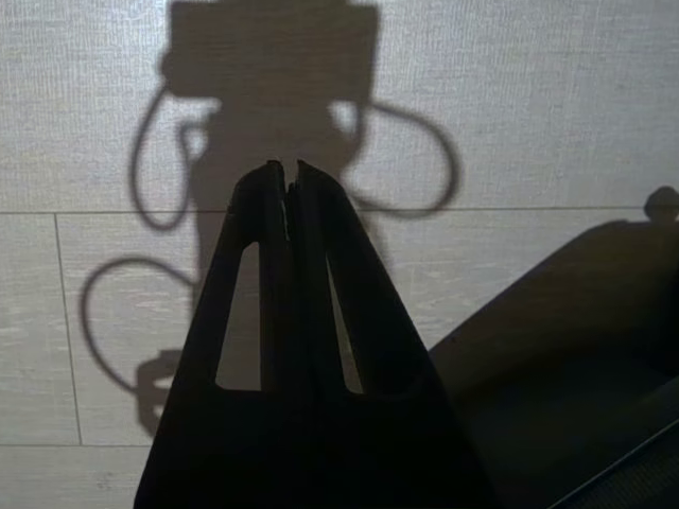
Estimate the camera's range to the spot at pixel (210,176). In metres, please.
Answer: I'd estimate 0.452 m.
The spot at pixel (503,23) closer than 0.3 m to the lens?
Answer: Nope
